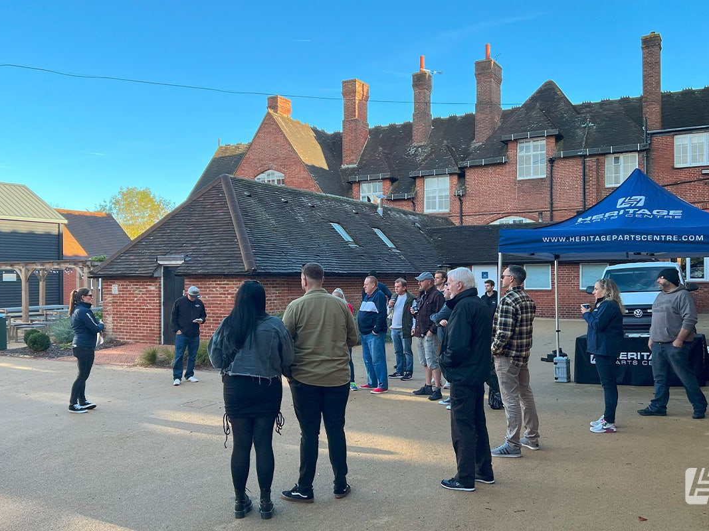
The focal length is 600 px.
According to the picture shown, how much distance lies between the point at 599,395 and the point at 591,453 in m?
3.11

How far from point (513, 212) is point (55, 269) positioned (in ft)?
64.4

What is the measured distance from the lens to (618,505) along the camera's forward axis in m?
4.65

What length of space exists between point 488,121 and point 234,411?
1151 inches

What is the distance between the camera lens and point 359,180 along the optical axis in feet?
108

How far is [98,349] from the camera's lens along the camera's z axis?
1445 cm

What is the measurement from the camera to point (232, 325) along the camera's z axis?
439 cm

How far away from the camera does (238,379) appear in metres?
4.34

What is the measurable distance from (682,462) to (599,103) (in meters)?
27.1

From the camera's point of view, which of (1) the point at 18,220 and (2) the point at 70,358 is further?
(1) the point at 18,220

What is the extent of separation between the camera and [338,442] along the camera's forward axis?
4.78 metres

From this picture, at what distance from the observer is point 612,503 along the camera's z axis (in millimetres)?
4693

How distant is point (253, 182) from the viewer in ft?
60.9

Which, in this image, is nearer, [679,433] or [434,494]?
[434,494]

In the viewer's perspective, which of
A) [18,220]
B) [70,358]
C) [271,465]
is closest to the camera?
[271,465]

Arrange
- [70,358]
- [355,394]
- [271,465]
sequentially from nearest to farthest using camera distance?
1. [271,465]
2. [355,394]
3. [70,358]

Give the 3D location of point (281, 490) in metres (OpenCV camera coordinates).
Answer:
(-0.61, 1.88, 5.02)

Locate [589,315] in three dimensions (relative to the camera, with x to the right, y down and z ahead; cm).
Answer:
(278, 59, 731)

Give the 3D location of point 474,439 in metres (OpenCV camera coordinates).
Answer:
(0.96, 1.40, 4.93)

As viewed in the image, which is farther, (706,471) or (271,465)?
(706,471)

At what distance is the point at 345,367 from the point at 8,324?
16.5 meters

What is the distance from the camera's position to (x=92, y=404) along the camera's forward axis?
804cm

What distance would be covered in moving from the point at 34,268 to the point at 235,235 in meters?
9.36
